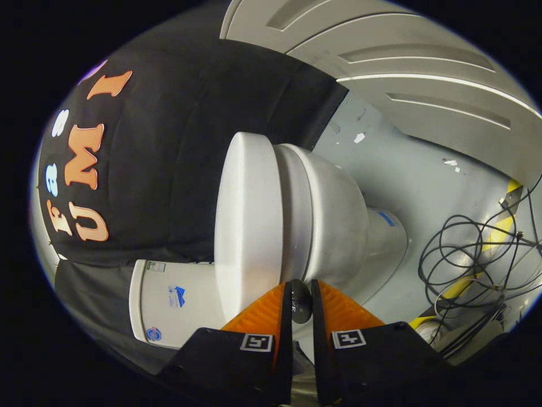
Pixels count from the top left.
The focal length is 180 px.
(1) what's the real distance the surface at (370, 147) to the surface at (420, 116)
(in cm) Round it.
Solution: 36 centimetres.
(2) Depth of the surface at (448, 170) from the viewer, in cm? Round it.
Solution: 33 centimetres.
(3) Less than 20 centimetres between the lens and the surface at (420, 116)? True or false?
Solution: False.
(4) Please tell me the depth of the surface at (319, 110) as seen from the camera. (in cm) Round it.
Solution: 85 centimetres.
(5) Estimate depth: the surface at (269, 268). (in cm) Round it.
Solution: 15 centimetres.
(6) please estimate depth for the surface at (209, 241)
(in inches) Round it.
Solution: 49 inches.
